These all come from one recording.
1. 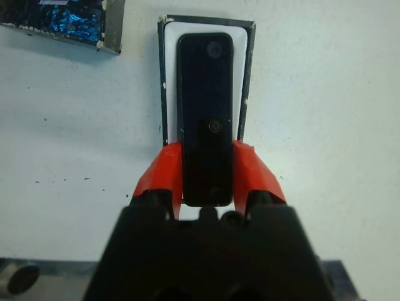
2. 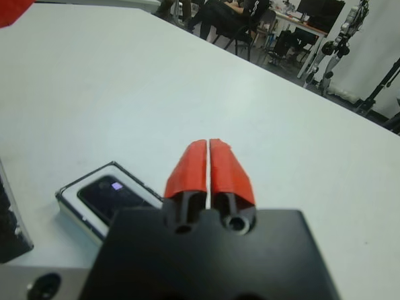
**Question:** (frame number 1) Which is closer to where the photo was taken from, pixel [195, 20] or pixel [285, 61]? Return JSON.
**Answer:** {"estimate": "pixel [195, 20]"}

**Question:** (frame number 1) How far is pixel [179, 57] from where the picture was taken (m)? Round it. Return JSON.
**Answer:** {"estimate_m": 0.10}

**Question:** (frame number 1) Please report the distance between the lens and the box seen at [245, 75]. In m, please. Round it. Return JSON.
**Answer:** {"estimate_m": 0.10}

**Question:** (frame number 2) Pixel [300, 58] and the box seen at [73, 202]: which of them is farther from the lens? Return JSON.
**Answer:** {"estimate": "pixel [300, 58]"}

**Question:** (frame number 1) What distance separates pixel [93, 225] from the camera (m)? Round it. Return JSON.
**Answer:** {"estimate_m": 0.15}

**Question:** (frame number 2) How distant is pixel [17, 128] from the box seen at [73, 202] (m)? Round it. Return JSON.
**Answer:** {"estimate_m": 0.13}

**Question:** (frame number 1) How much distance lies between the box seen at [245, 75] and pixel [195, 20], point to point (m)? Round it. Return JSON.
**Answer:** {"estimate_m": 0.04}

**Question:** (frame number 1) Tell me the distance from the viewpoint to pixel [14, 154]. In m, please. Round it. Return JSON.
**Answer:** {"estimate_m": 0.13}

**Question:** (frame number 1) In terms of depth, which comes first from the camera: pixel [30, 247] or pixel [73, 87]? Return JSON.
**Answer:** {"estimate": "pixel [73, 87]"}

